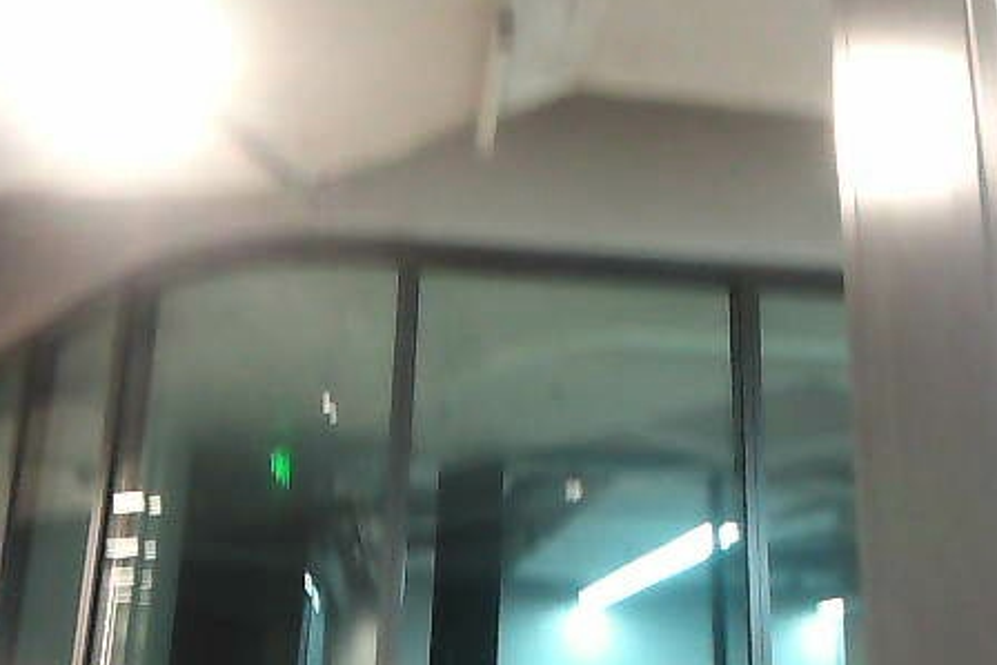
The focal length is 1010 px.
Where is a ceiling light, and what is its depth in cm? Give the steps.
Pixel: (686, 552)
Edges: (580, 604), (713, 538)
Size in pixels = √((713 - 580)² + (604 - 538)²) = 148 px
Physical size ≈ 42.0 cm
Distance from the camera = focal length · physical size / size in pixels = 1010 · 42.0 / 148 = 286.6 cm
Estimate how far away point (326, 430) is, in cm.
282.8
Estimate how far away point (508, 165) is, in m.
2.303
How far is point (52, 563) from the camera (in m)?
3.035
